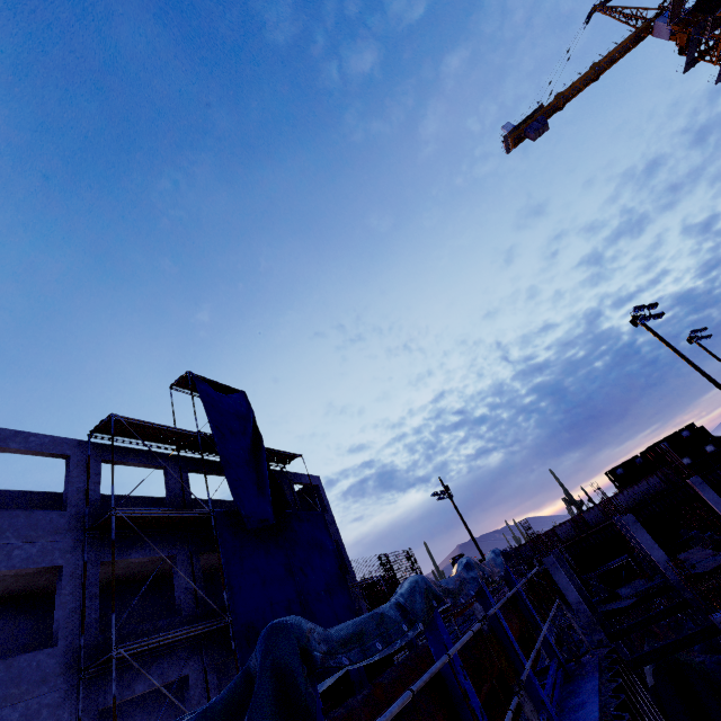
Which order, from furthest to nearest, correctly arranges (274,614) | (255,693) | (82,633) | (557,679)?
(274,614) > (82,633) > (557,679) > (255,693)

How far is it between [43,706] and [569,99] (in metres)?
74.8

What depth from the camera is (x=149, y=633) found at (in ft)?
40.2

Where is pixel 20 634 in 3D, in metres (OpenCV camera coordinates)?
(-11.96, 9.66, 12.70)

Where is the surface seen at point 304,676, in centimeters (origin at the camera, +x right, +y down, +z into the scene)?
(-27, 150, 171)

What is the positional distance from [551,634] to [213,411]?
30.6 m

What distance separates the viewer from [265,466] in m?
19.0

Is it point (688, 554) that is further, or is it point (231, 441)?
point (688, 554)

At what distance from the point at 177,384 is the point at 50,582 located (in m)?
9.84

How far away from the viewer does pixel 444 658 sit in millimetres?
2330

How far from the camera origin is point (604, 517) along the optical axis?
4566 cm

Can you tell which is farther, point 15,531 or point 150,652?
point 150,652

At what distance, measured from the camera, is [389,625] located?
261 cm

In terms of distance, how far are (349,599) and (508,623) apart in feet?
54.4

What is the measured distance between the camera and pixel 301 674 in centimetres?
171

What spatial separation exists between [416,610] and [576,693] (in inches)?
146

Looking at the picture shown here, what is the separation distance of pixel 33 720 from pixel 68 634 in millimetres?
1846

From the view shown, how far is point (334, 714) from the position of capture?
12.8 ft

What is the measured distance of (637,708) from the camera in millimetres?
4254

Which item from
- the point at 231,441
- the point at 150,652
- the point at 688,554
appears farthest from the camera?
the point at 688,554

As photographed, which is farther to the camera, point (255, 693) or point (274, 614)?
point (274, 614)

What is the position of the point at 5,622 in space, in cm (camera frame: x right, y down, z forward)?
(-1239, 913, 1257)

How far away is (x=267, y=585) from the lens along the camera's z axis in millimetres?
15180
